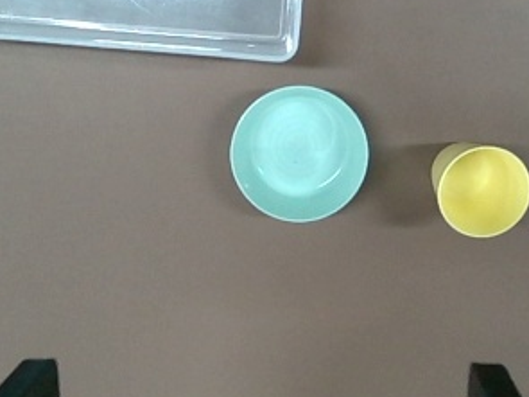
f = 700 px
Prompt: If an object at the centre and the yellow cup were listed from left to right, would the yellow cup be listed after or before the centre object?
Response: after

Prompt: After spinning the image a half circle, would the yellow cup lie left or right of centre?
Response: left

